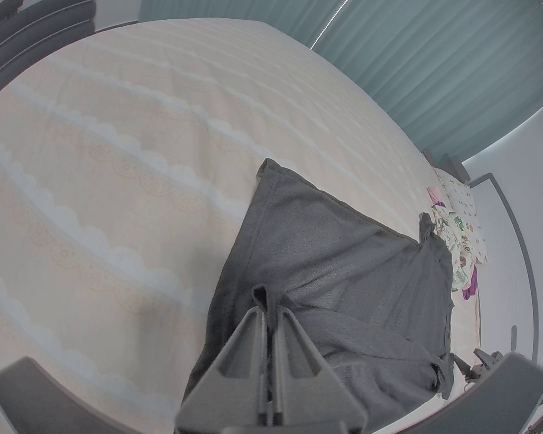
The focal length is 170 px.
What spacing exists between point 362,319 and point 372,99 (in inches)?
44.09

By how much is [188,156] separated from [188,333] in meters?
0.139

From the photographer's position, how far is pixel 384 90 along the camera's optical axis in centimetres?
100.2

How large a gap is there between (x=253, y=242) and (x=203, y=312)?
0.063 meters

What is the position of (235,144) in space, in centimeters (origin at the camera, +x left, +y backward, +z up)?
(3.7, -17.3, 7.7)

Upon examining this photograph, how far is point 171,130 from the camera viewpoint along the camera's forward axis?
143 mm

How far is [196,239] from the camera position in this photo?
0.393 ft

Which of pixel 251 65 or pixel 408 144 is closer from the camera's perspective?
pixel 251 65

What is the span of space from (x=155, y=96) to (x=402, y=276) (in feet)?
1.298

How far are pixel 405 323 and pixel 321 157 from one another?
0.266 metres

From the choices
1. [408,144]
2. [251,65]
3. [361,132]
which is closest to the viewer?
[251,65]

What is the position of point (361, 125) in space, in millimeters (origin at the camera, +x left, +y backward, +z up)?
(-250, -420, 254)

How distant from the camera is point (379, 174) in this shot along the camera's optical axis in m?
0.332

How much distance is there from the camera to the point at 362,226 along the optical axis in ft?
0.634

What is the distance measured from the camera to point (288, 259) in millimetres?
137

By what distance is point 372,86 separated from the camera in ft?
3.351

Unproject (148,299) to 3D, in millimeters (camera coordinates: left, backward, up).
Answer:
(77, -89, -52)

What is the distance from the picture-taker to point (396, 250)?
220 millimetres

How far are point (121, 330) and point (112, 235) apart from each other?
62mm

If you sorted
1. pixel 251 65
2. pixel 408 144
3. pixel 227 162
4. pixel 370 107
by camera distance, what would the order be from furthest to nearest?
pixel 408 144
pixel 370 107
pixel 251 65
pixel 227 162

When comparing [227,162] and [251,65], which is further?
[251,65]

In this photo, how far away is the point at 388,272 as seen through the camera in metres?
0.198

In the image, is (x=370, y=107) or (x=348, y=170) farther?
(x=370, y=107)
